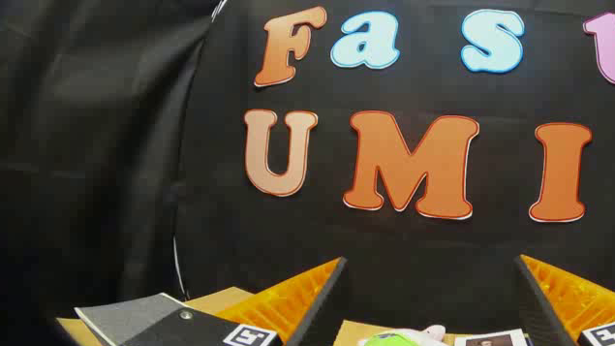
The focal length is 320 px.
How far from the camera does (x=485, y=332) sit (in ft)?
2.253

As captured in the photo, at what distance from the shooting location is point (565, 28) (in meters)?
0.609

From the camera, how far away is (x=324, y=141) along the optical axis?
3.114 ft

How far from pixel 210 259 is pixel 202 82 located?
2.558 ft

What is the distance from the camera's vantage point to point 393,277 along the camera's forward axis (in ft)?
2.696

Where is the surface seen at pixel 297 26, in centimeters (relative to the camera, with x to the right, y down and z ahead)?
(-7.5, -60.2, 107.4)

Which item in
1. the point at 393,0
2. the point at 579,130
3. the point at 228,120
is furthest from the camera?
the point at 228,120

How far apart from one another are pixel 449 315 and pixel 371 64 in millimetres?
874

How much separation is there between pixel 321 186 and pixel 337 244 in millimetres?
199

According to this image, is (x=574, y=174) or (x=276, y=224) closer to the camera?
(x=574, y=174)

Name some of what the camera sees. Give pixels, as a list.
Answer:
- grey book (126,317)

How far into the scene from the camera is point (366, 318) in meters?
0.854

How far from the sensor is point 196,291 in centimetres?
119.2

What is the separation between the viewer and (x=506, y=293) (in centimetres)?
66.9

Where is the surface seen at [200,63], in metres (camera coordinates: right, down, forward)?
(-0.508, -0.502, 1.280)

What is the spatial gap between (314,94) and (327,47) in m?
0.195

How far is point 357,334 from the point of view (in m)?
0.717

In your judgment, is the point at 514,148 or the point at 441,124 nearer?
the point at 514,148
